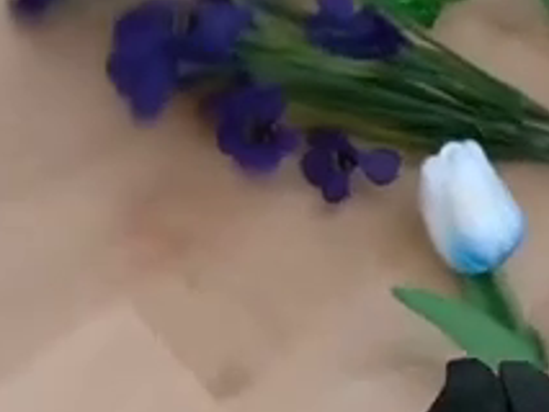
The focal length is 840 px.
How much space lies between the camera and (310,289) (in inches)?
11.47

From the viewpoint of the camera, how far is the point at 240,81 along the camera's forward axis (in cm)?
30.8

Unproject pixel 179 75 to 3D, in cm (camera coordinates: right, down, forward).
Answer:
(-3.2, -4.5, 30.5)

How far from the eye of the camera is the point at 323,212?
1.011ft

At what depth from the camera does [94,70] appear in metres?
0.316

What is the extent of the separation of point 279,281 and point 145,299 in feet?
0.148

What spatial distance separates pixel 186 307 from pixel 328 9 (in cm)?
12.7

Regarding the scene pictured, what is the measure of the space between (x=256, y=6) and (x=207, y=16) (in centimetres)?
4.6

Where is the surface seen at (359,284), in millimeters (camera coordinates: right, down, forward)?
(31, 28, 297)

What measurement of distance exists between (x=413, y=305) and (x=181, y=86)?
11.7cm

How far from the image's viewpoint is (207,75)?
309 millimetres

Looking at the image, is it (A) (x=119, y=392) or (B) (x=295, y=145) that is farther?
(B) (x=295, y=145)

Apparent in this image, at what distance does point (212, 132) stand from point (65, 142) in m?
0.050

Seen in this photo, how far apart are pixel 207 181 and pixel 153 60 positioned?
4.7 centimetres

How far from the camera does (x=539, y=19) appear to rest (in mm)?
391

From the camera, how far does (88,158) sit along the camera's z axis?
298 millimetres

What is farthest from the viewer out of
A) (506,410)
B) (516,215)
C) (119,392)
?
(516,215)

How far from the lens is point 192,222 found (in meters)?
0.294

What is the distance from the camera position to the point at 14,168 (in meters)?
0.290

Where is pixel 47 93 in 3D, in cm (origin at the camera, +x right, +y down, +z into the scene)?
(-7.6, -3.8, 30.7)

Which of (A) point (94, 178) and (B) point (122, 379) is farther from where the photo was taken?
(A) point (94, 178)

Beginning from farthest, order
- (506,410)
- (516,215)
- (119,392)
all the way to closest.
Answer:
(516,215) → (119,392) → (506,410)

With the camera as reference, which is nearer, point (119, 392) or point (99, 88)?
point (119, 392)
